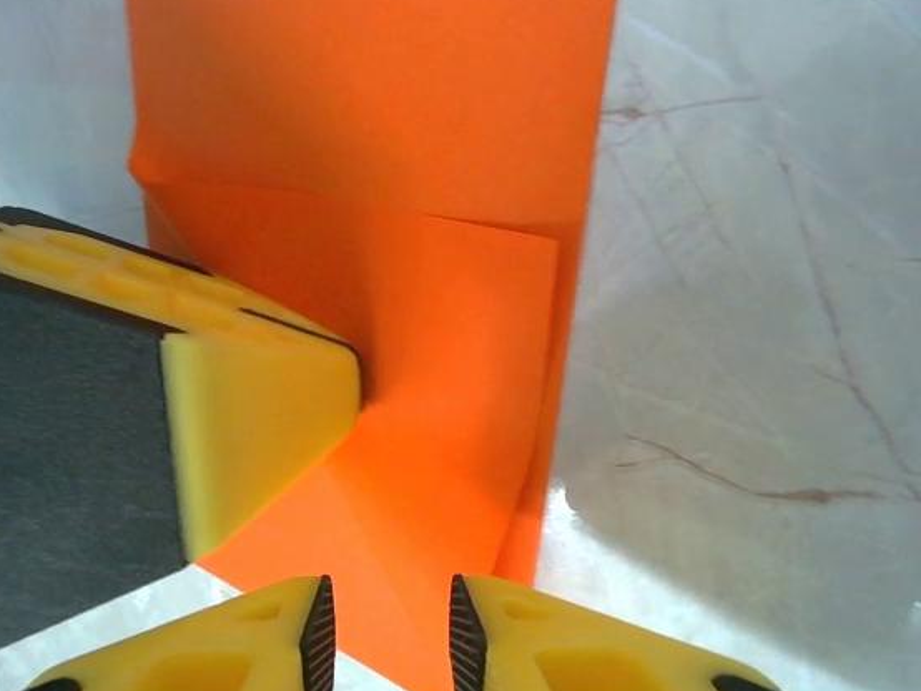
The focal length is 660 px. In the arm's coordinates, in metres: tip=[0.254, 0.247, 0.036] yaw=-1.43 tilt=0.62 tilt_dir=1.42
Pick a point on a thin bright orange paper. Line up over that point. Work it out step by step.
Thin bright orange paper: at (364, 140)
Where the gripper would land: (479, 523)
Gap right in the image ≈ -0.021 m
Gap up in the image ≈ 0.065 m
Image right, in the arm's axes = (cos(yaw), sin(yaw)) = (cos(-1.43), sin(-1.43)) = (0.140, -0.990)
Image up, in the arm's axes = (-sin(yaw), cos(yaw)) = (0.990, 0.140)
Move = gap right * image right + gap up * image up = -0.021 * (0.140, -0.990) + 0.065 * (0.990, 0.140) = (0.061, 0.030) m
Target = tip + move = (0.254, 0.247) + (0.061, 0.030) = (0.315, 0.277) m
Length of the move = sqrt(0.061^2 + 0.030^2) = 0.068 m
Lined up before the move (within 0.02 m)? 0.068 >= 0.02, so no
